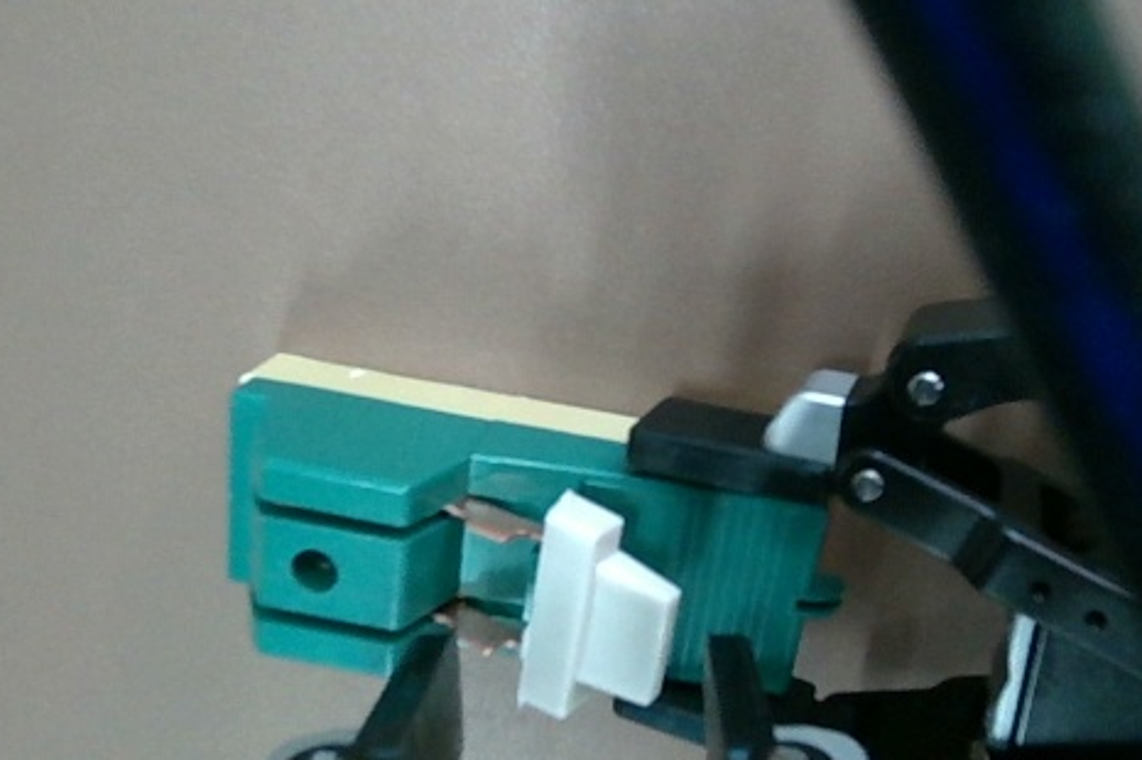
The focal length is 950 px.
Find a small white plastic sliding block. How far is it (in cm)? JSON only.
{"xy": [599, 631], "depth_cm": 16.3}
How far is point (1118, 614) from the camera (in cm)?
13.4
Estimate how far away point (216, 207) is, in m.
0.196
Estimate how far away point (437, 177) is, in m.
0.189
